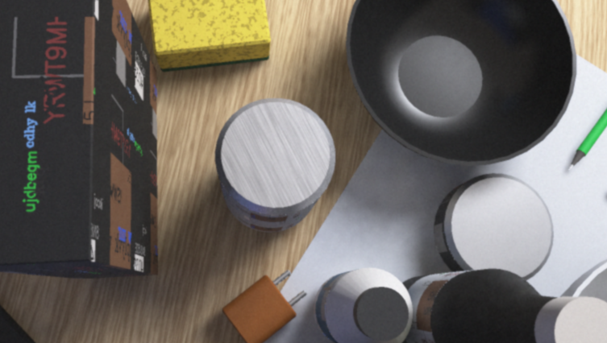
[request] Report the depth value at the can at column 273, row 163.
[a] 7.9 centimeters
[b] 36.2 centimeters
[c] 3.7 centimeters
[d] 16.9 centimeters
[reply] [b]
[request] I want to know how far the can at column 273, row 163 is from the bottle at column 507, row 321.
[a] 16.0 centimeters
[b] 48.0 centimeters
[c] 27.8 centimeters
[reply] [a]
[request] Check which of the bottle at column 507, row 321 and the point at column 313, row 162 is farther from the camera.
[a] the point at column 313, row 162
[b] the bottle at column 507, row 321
[reply] [a]
[request] Depth estimate for the point at column 114, row 123, please.
[a] 164.0 centimeters
[b] 31.7 centimeters
[c] 94.8 centimeters
[d] 54.8 centimeters
[reply] [b]
[request] Say how much deeper the point at column 392, row 266 sits than the point at column 113, row 11.
[a] 6.8 centimeters
[b] 14.0 centimeters
[reply] [b]
[request] Tell which is farther away: the point at column 268, row 281 or the point at column 243, row 202.
[a] the point at column 268, row 281
[b] the point at column 243, row 202
[reply] [a]
[request] camera to the point at column 339, row 332 distance pls
[a] 36.4 centimeters
[b] 18.8 centimeters
[reply] [a]
